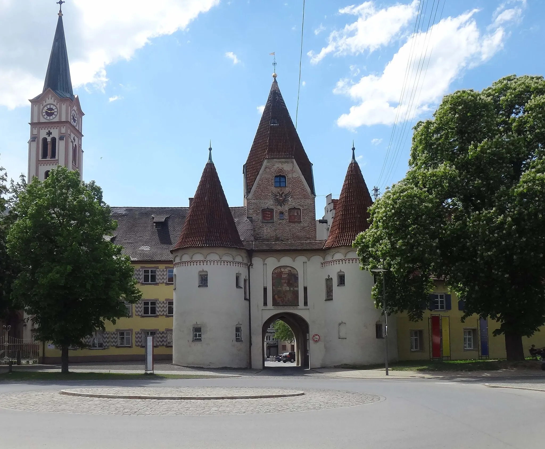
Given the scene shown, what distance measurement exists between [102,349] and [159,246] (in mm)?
8736

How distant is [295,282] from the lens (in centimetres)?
4609

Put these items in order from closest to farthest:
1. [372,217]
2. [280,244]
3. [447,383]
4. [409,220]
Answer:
1. [447,383]
2. [409,220]
3. [372,217]
4. [280,244]

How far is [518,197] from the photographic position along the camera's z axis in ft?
95.1

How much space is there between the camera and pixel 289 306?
150ft

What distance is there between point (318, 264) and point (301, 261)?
1186mm

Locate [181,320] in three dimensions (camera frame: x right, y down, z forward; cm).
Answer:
(-605, 641, 4300)

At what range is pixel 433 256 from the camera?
3052 cm

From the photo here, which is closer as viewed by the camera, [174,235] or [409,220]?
[409,220]

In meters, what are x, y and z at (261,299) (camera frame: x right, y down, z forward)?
(-0.74, 5.29, 45.75)

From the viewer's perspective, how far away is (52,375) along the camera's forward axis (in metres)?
31.8

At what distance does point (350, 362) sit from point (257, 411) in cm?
2891

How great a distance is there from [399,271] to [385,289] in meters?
3.05

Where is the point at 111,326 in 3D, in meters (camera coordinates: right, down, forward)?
(-12.07, 7.63, 48.31)

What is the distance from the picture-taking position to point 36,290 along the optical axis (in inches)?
1292

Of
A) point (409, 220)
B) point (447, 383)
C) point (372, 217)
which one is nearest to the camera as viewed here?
point (447, 383)

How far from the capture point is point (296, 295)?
46031 millimetres

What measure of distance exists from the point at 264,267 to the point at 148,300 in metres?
9.66

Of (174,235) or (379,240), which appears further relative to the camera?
(174,235)

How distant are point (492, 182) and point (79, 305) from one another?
21.7 metres

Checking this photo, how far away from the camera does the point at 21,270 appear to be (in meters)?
37.3

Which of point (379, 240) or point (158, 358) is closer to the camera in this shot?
point (379, 240)

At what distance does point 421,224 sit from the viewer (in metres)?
31.2
